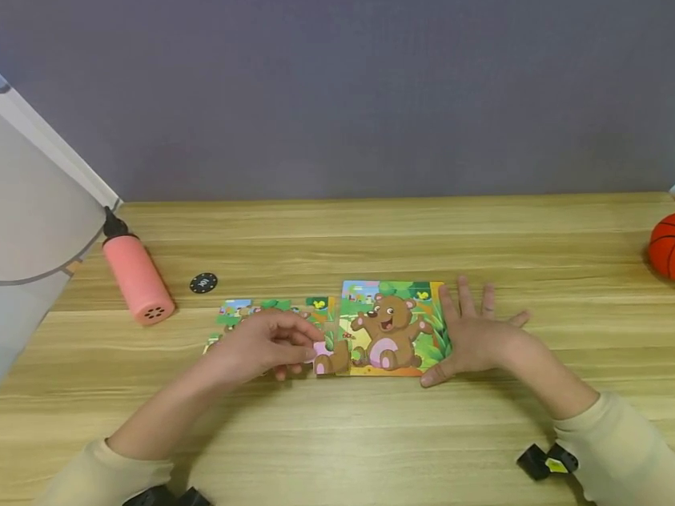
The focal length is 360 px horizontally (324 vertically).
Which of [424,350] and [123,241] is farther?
[123,241]

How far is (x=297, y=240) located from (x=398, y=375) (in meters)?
0.280

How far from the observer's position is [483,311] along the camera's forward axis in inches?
17.77

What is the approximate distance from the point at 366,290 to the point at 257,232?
22.2 cm

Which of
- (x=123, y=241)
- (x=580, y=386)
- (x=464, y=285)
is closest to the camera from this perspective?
(x=580, y=386)

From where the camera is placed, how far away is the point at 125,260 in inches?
21.42

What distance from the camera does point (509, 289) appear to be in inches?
19.53

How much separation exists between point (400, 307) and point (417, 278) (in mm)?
60

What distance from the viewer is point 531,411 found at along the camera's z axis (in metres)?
0.394

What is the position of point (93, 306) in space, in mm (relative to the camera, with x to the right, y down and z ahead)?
(-344, 83, 565)

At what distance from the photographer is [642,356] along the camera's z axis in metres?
0.417

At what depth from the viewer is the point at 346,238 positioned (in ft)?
1.917

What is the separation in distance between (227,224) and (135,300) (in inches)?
7.62

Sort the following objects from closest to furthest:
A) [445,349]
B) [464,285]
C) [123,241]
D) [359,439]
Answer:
[359,439]
[445,349]
[464,285]
[123,241]

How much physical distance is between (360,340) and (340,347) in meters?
0.038

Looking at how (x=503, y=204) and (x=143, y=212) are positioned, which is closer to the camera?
(x=503, y=204)

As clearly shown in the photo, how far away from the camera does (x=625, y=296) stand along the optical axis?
18.34 inches

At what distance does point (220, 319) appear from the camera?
0.518 metres

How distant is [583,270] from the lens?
0.506 metres

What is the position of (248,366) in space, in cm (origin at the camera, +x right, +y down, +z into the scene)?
(-8.8, 12.7, 38.3)

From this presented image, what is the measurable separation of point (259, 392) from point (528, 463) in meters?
0.304

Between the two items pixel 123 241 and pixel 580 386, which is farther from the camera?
pixel 123 241

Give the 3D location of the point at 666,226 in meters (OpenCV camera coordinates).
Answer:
(0.455, -0.041, 0.448)
